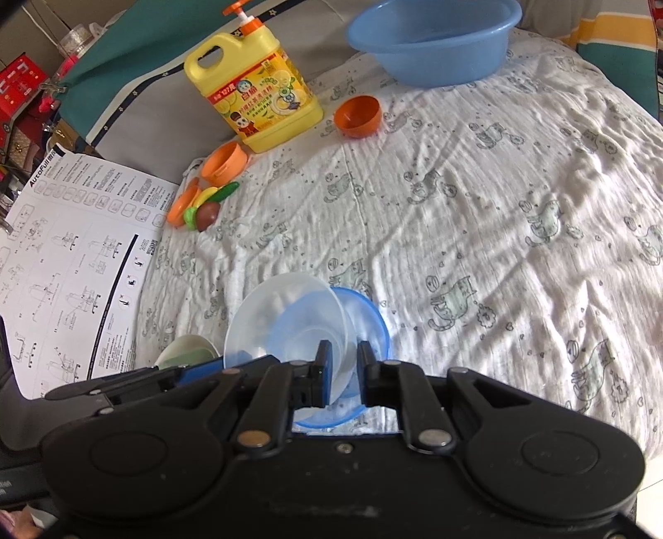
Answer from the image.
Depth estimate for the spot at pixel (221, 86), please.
39 centimeters
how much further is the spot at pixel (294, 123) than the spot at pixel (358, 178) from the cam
10 centimeters
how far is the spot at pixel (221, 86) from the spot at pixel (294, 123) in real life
14 centimeters
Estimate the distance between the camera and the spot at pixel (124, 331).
48 centimeters
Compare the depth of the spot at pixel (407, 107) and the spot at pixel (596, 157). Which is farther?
The spot at pixel (407, 107)
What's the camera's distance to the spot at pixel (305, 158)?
43 centimeters
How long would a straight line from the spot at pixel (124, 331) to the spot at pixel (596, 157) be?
76 centimeters
